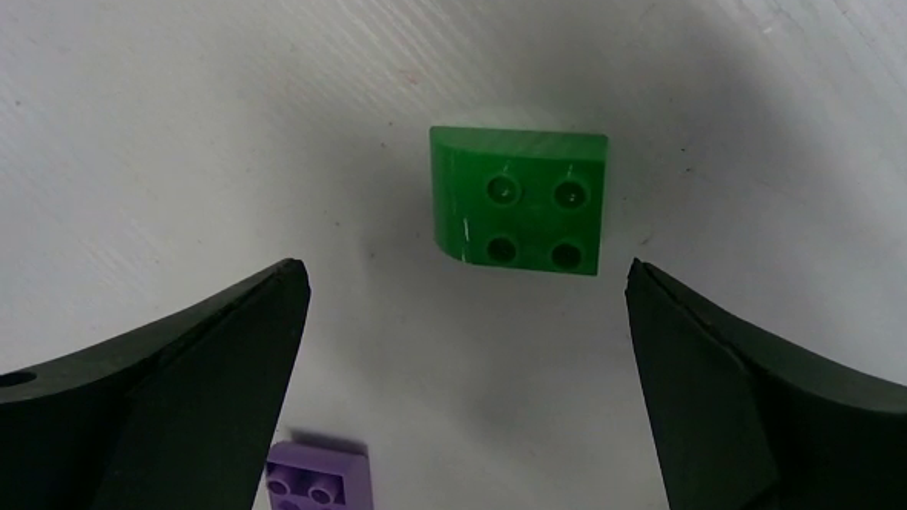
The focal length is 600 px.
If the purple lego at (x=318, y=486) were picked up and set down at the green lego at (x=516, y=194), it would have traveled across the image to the right.
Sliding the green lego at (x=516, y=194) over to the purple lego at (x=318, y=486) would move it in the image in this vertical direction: down.
